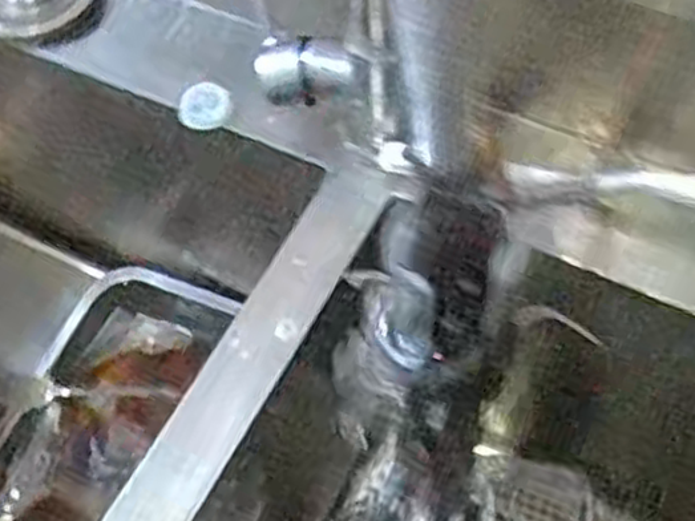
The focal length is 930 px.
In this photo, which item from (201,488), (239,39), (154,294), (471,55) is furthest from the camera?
(154,294)

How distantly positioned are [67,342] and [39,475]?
11.2 centimetres

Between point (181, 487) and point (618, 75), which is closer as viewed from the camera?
point (181, 487)

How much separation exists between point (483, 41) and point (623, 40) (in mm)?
80

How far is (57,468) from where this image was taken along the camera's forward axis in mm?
737

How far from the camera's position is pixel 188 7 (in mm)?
627

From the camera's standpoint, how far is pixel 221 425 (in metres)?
0.476

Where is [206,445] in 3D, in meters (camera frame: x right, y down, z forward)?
(-0.071, 0.094, 0.473)

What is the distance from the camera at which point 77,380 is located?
0.775 metres

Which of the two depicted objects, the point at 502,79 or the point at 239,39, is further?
the point at 239,39

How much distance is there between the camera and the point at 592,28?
53.5 centimetres

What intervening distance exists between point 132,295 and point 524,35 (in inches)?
16.37

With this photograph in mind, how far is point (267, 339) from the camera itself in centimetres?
49.2

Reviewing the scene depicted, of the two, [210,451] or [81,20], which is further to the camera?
[81,20]

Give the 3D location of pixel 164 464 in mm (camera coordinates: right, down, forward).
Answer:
(-92, 103, 470)

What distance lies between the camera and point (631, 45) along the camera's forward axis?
532 mm

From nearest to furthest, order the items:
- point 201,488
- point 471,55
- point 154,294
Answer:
point 201,488, point 471,55, point 154,294

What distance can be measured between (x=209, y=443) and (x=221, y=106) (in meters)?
0.217

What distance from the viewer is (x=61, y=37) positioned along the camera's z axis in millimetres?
636

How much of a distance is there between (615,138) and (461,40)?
105mm

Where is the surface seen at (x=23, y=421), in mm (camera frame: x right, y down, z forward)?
(-256, 128, 738)

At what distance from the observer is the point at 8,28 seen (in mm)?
643

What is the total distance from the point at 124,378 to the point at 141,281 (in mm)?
83
